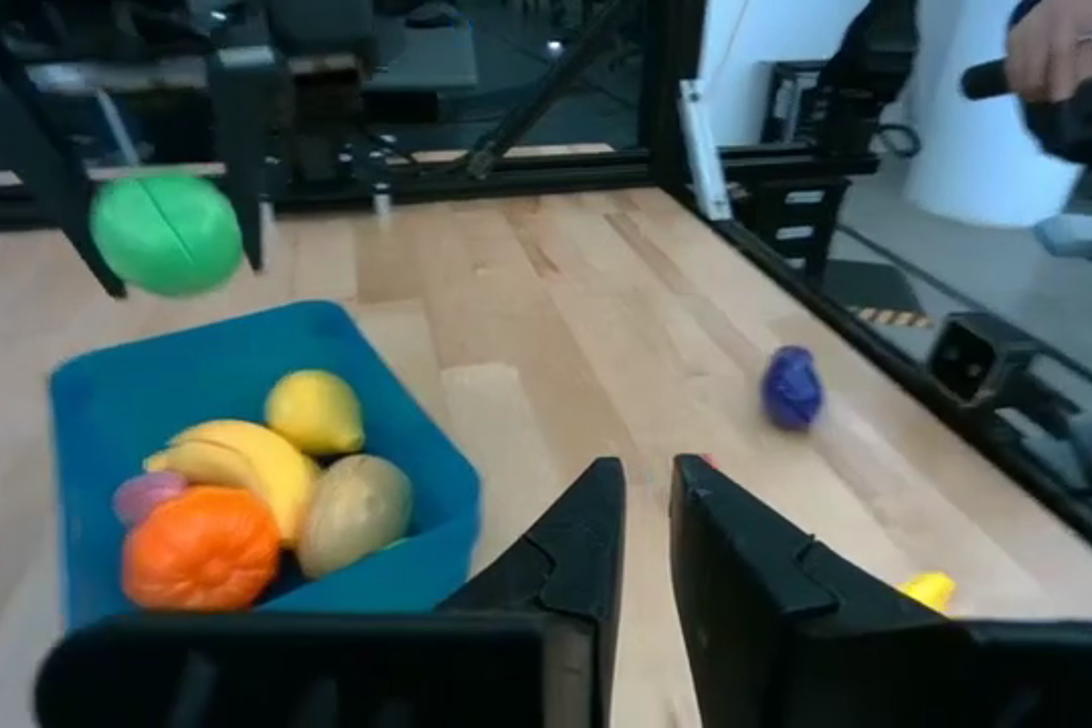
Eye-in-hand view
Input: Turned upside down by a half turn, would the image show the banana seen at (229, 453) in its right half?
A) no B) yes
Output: B) yes
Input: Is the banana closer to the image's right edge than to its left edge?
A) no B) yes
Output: A) no
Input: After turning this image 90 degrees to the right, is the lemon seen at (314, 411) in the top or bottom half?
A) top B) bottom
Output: A) top
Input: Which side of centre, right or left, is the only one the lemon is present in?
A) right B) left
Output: B) left
